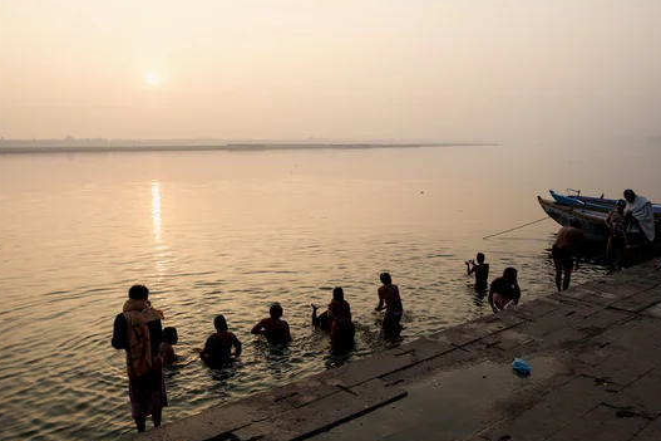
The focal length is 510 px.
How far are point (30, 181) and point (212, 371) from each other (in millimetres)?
71222

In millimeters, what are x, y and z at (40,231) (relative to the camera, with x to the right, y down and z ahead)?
(-16285, 636, 29207)

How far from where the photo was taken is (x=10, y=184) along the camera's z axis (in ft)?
214

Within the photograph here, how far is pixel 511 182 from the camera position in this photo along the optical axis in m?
64.5

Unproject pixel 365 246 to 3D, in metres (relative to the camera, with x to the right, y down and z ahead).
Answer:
(1.67, 1.25, 23.99)

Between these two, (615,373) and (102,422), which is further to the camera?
(102,422)

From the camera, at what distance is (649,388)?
6.42 m

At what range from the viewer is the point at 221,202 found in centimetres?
4421

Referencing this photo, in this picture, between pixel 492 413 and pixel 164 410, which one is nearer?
pixel 492 413

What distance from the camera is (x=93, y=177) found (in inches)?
3075

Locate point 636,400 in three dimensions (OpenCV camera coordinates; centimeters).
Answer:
(375, 220, 612)

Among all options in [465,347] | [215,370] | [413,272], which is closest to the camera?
[465,347]

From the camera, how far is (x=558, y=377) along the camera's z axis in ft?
22.5

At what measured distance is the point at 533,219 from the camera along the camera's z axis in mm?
34117

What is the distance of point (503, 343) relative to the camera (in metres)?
8.15

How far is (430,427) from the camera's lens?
5.75m

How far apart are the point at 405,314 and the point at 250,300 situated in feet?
15.5

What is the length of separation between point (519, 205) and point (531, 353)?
3584 cm

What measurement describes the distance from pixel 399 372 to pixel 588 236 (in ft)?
61.9

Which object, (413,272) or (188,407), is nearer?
(188,407)

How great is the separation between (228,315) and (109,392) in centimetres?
442

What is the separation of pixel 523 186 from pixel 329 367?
5451 cm

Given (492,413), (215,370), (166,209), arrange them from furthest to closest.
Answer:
(166,209), (215,370), (492,413)
